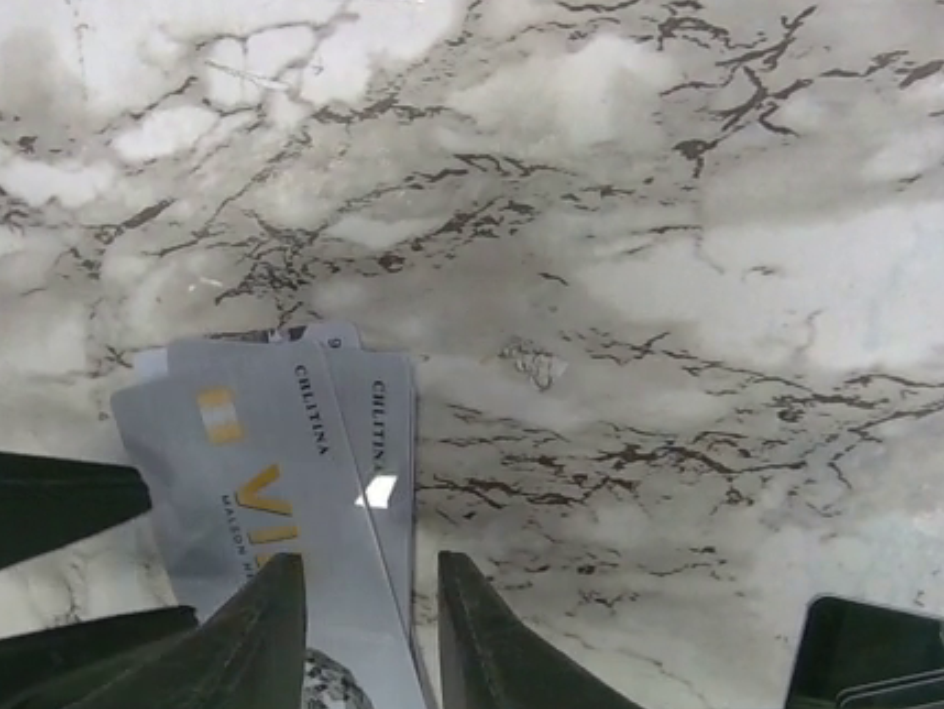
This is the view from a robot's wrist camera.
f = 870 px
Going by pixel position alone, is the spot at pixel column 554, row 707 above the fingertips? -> No.
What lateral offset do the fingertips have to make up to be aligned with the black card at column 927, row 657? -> 3.6 in right, roughly.
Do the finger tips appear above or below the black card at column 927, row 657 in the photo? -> In the photo, the finger tips are above the black card at column 927, row 657.
